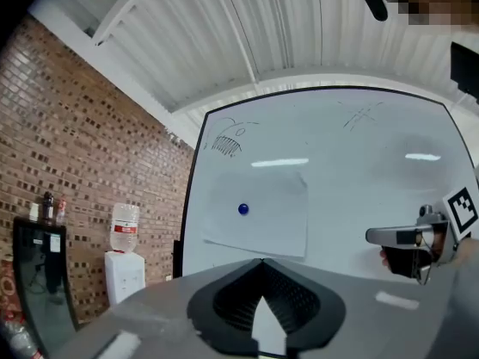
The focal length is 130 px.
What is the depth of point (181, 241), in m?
0.386
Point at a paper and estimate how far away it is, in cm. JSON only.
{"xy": [273, 226], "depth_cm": 31.1}
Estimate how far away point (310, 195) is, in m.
0.301
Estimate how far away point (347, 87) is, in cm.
31.7
